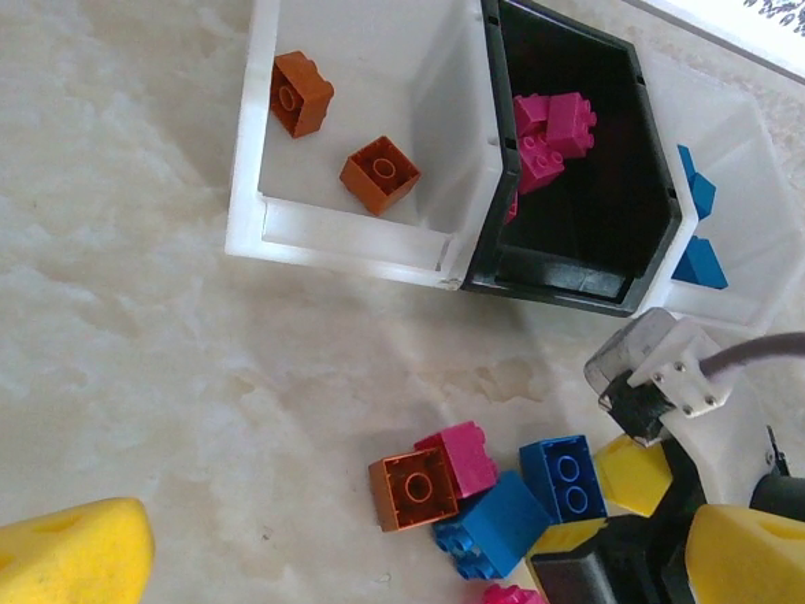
Question: Looking from the camera, where would a wedge on the pink brick seen at (571, 117) stop it from drifting sideways into the orange-brown brick seen at (301, 95), left or right?
Answer: left

Question: If x-coordinates increased from the right edge toward the left edge, would the pink brick seen at (571, 117) have a higher x-coordinate than the orange-brown brick seen at (301, 95)?
Answer: no

